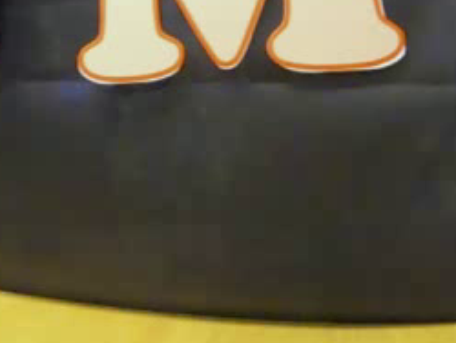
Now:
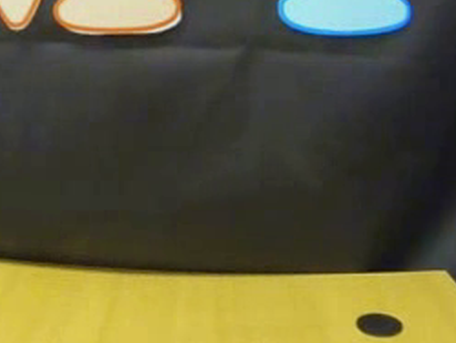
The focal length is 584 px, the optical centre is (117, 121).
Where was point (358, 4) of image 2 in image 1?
out of view
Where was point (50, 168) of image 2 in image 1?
[266, 220]
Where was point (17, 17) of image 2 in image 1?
[227, 54]
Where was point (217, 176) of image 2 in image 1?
[444, 222]
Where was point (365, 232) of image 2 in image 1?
out of view
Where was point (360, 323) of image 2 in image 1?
out of view
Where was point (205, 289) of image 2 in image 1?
out of view
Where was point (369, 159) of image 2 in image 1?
out of view
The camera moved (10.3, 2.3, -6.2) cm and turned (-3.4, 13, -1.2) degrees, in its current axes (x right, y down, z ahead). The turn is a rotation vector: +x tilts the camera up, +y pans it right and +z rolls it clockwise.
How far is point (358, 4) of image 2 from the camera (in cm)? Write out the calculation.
Match in image 1: out of view, so can't triangulate
Estimated depth ≈ 66.2 cm
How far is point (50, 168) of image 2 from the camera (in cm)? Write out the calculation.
Match in image 1: (266, 220)
Lens distortion: too large to triangulate
Estimated depth ≈ 73.5 cm
